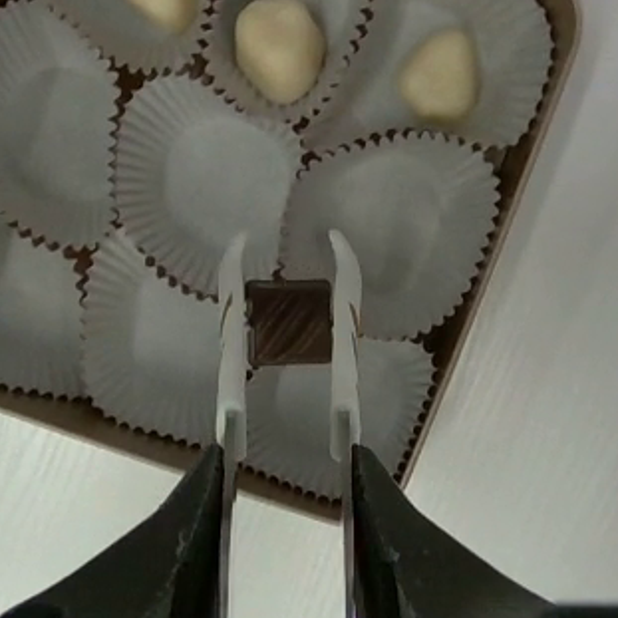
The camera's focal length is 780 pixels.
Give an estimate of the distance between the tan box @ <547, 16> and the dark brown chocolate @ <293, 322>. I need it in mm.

The distance is about 155 mm.

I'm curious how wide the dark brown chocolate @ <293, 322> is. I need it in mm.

It's about 18 mm across.

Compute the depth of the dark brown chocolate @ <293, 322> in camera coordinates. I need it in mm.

168 mm, roughly.

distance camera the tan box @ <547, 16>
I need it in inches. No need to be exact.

Roughly 10 in from the viewpoint.

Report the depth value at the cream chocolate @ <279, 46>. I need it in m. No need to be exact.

Looks like 0.26 m.

